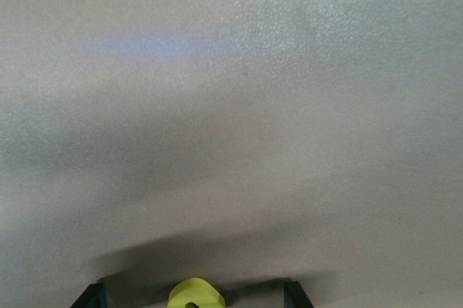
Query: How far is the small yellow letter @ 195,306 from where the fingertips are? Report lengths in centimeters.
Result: approx. 1.5 cm
